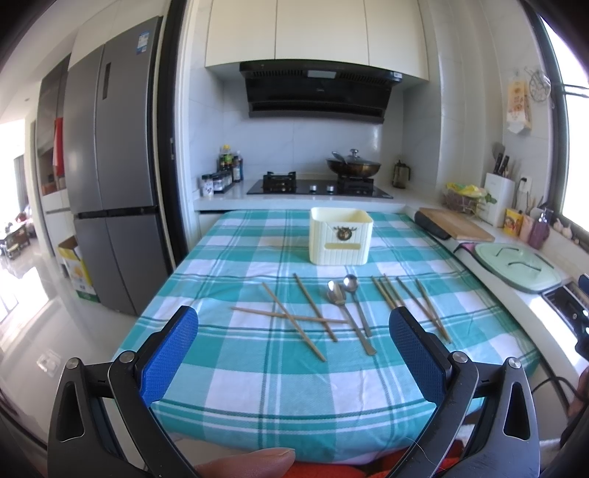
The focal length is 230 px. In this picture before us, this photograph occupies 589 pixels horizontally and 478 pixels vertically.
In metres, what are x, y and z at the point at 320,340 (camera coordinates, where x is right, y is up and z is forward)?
(0.050, -0.171, 0.372)

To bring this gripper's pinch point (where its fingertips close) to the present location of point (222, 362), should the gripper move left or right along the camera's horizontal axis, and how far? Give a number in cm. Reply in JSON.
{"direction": "left", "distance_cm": 11.3}

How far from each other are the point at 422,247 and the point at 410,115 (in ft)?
3.47

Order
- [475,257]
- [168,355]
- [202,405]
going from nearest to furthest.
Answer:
[168,355], [202,405], [475,257]

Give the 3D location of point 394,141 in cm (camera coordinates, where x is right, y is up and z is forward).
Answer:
(73.4, 73.1, 139.9)

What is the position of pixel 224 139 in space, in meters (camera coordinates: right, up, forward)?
(-0.474, 0.719, 1.407)

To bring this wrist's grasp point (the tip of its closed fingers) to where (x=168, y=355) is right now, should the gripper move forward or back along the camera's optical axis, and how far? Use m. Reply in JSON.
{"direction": "back", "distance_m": 0.054}

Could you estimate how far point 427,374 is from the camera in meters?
0.07

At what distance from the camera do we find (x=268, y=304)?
0.46m

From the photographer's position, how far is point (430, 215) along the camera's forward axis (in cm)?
80.7

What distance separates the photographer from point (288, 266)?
604 mm

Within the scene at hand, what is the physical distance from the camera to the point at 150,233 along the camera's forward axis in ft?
3.33

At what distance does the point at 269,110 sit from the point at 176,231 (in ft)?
3.01

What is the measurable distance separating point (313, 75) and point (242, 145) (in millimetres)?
674

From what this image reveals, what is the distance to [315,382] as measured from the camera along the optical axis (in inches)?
11.44

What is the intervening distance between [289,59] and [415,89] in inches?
32.68

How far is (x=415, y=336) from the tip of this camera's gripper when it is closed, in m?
0.07

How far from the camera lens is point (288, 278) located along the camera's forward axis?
1.809 ft

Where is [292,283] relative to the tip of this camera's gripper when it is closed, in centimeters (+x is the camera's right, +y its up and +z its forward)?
(0.0, -6.0, 40.3)

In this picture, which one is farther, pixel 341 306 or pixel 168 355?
pixel 341 306

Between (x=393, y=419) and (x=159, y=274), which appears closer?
(x=393, y=419)

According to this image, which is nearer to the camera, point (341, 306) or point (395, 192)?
point (341, 306)

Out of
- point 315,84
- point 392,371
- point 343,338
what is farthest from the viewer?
point 315,84

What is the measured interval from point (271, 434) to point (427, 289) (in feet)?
1.57

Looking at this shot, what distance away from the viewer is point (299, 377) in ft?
0.99

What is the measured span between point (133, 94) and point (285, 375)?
4.152ft

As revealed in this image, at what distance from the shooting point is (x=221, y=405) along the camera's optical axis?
0.24 metres
